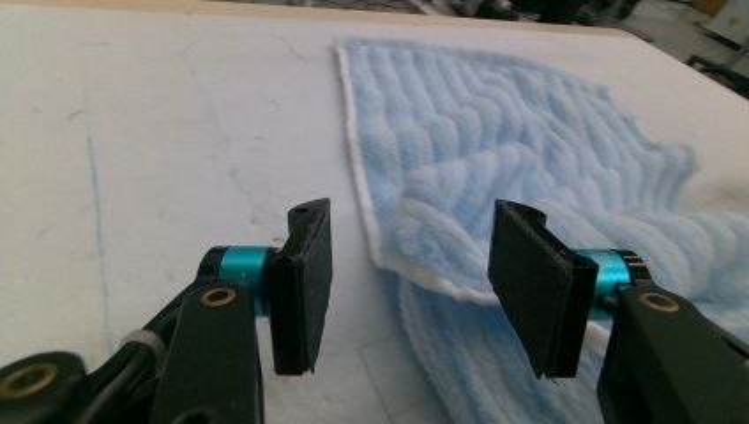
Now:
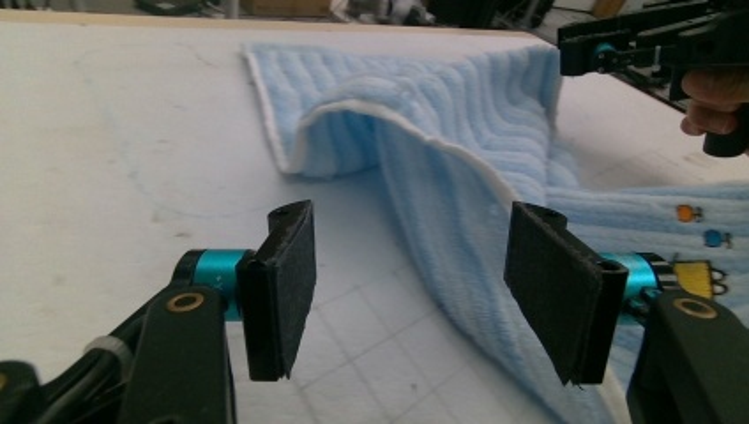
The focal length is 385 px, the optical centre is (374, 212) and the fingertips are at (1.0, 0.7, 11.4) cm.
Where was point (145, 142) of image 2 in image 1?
[243, 138]
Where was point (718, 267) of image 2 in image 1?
out of view
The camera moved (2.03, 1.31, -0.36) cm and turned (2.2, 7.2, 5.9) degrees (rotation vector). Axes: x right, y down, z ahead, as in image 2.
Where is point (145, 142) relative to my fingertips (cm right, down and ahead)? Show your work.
Same point in image 1: (243, 138)
Lens distortion: small
With the camera's turn undone = (243, 138) rotated by (-2.2, -7.2, -5.9) degrees = (181, 167)
Parallax in x = 181 − 145 = 36 px
Pixels from centre = 181 − 374 = -193 px
Depth = (focal length × move right − pixels from centre × move ahead) / parallax = (385 × 2.03 − (-193) × (-0.36)) / 36 = (781.55 − 69.48) / 36 = 712.07 / 36 = 19.8 cm
Right of the camera = (x − centre x) × depth / focal length = (145 − 374) × 19.8 / 385 = -11.8 cm
Down from the camera = (y − centre y) × depth / focal length = (142 − 212) × 19.8 / 385 = -3.6 cm
Offset = (right, down, depth) − fingertips = (-11.8, -3.6, 19.8) − (1.0, 0.7, 11.4) = (-12.8, -4.3, 8.4) cm
Is that point where the fingertips would close? no
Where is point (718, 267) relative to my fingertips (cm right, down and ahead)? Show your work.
Same point in image 1: out of view, so can't triangulate
Estimated depth ≈ 16.0 cm
Right of the camera = (x − centre x) × depth / focal length = (718 − 374) × 16.0 / 385 = 14.3 cm
Down from the camera = (y − centre y) × depth / focal length = (267 − 212) × 16.0 / 385 = 2.3 cm
Offset = (right, down, depth) − fingertips = (14.3, 2.3, 16.0) − (1.0, 0.7, 11.4) = (13.3, 1.6, 4.6) cm
Is that point where the fingertips would close? no
